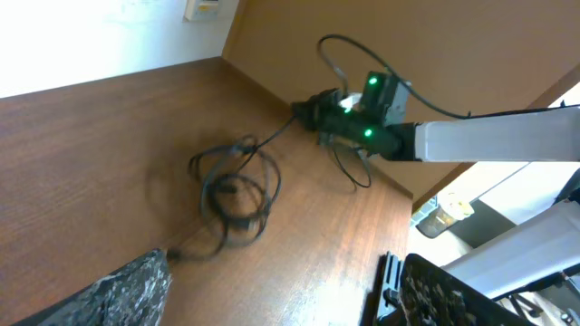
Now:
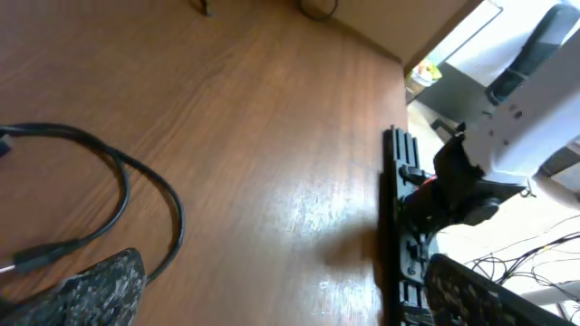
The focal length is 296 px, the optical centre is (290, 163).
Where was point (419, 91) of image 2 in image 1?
[450, 223]
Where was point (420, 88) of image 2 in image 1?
[452, 220]
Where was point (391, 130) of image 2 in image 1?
[386, 256]
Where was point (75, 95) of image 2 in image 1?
[155, 189]
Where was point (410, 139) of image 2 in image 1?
[403, 266]
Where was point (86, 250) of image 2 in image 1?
hidden
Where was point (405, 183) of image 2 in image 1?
[387, 305]
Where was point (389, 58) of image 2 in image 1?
[401, 192]
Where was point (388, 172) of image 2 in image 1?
[376, 293]
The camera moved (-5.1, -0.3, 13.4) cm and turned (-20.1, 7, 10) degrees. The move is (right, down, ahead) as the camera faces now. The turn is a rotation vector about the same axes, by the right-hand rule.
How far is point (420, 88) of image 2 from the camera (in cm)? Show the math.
Match in image 1: (452, 220)
Lens distortion: small
Corrected for the turn = (452, 220) rotated by (20.1, -7, -10) degrees = (407, 90)
Disparity in x = 407 - 420 = -13 px
Pixels from centre = 407 - 290 = 117 px
Depth = (focal length * move right - pixels from centre * move ahead) / disparity = (296 * (-5.1) - 117 * 13.4) / (-13) = (-1509.6 - 1567.8) / (-13) = -3077.4 / (-13) = 236.7 cm
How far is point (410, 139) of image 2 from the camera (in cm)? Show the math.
Match in image 1: (403, 266)
Lens distortion: small
Corrected for the turn = (403, 266) rotated by (20.1, -7, -10) degrees = (365, 141)
Disparity in x = 365 - 410 = -45 px
Pixels from centre = 365 - 290 = 75 px
Depth = (focal length * move right - pixels from centre * move ahead) / disparity = (296 * (-5.1) - 75 * 13.4) / (-45) = (-1509.6 - 1005) / (-45) = -2514.6 / (-45) = 55.9 cm
